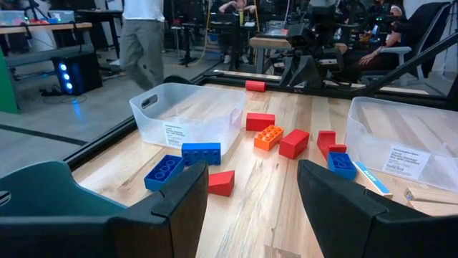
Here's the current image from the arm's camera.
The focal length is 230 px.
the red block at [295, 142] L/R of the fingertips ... right
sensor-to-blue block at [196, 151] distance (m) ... 0.377
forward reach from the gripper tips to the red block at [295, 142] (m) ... 0.280
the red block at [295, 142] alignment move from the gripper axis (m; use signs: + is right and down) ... [0.101, 0.103]
